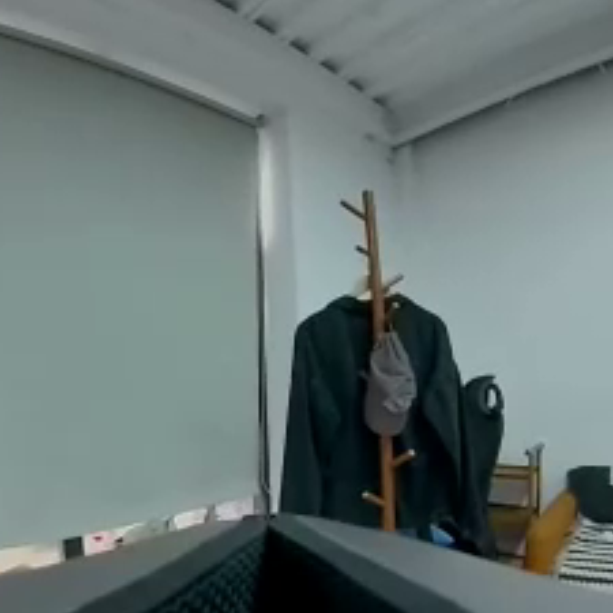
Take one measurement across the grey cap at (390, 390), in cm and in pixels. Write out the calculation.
True span ≈ 29.0 cm
Edge pixels: (384, 437), (398, 340)
Span in pixels = √((398 - 384)² + (437 - 340)²) = 98 px
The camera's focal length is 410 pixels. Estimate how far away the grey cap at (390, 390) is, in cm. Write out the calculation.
Depth = focal length · true span / span in pixels = 410 · 29.0 / 98 = 121.3 cm
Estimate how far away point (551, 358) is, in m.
2.113
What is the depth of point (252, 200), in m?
2.328
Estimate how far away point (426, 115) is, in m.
2.630
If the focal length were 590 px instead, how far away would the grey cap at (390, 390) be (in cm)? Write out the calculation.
Depth = focal length · true span / span in pixels = 590 · 29.0 / 98 = 174.6 cm
